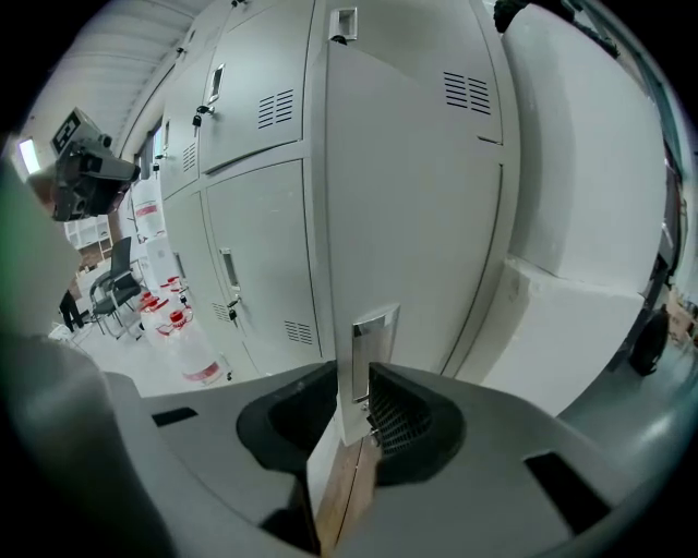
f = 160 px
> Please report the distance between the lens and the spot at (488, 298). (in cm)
Roughly 22.3 cm
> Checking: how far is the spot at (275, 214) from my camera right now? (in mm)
Roughly 267 mm
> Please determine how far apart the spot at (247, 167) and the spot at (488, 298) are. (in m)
Roughly 0.482 m
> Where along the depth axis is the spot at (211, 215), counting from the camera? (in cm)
Roughly 30.1 cm
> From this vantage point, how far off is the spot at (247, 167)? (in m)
Roughly 0.240 m
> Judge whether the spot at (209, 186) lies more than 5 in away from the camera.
Yes
